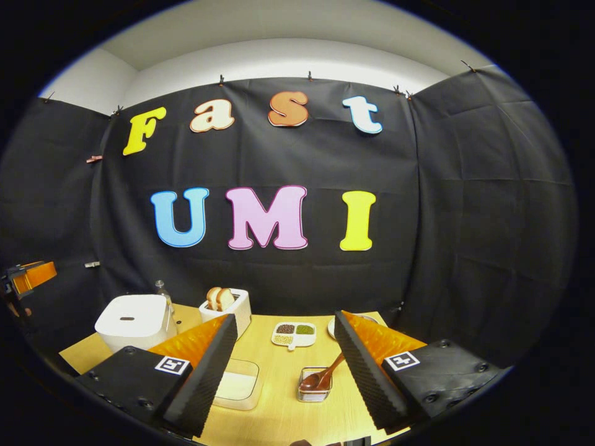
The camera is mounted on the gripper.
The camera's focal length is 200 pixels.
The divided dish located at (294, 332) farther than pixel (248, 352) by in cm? 11.7 centimeters.
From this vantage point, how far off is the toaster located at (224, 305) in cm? 58.0 centimeters.
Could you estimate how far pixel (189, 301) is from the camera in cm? 85.6 centimeters.
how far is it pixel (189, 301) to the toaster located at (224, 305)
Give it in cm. 45.1 centimeters.
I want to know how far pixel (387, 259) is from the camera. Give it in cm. 90.9 centimeters.
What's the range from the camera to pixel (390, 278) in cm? 91.3 centimeters.
